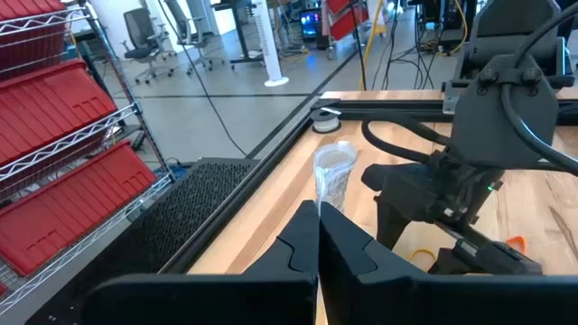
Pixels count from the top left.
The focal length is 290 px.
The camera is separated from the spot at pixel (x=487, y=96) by 20.0 cm.
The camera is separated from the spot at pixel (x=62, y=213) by 100.9 cm.
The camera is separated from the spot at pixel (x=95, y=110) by 102.0 cm.
